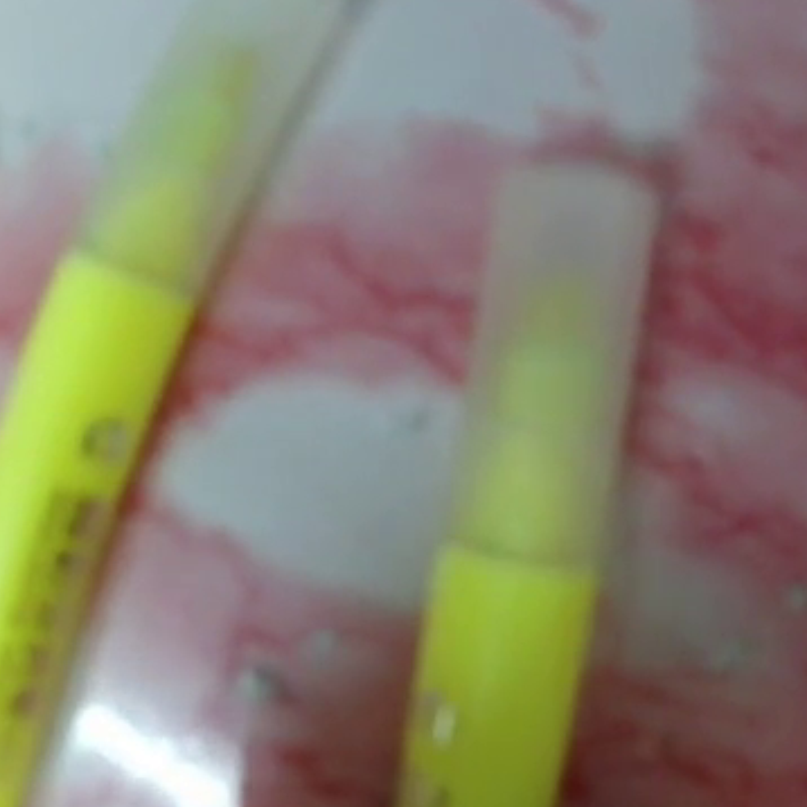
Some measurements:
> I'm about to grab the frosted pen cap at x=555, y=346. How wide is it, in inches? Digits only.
0.6
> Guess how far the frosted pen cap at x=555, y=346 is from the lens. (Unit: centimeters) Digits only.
8.9
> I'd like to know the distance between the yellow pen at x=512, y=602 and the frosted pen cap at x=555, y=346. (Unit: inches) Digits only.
1.0
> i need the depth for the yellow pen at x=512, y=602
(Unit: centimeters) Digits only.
8.2
